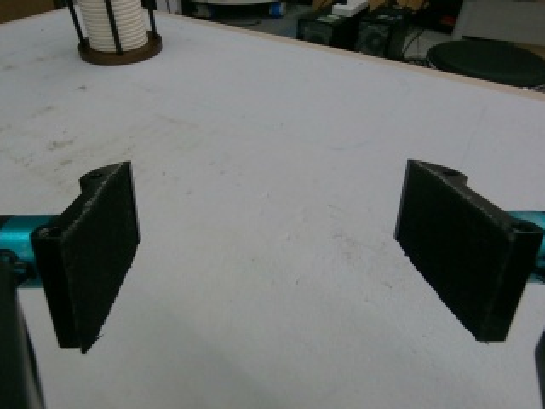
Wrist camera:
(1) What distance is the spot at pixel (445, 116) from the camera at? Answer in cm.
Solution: 35.5 cm
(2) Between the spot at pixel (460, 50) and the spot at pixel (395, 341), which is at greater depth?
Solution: the spot at pixel (460, 50)
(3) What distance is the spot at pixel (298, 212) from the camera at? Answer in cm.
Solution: 25.0 cm
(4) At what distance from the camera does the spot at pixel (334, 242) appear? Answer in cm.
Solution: 23.1 cm
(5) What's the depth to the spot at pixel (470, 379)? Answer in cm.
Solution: 17.4 cm
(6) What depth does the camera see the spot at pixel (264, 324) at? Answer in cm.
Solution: 18.7 cm
